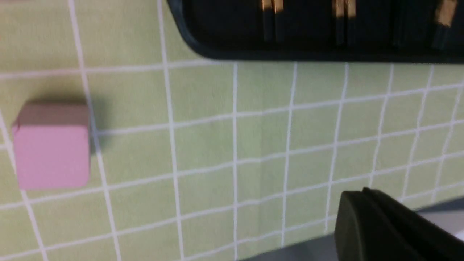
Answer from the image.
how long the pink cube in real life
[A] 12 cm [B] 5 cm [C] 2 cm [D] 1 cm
B
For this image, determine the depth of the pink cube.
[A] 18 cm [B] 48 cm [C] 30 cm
A
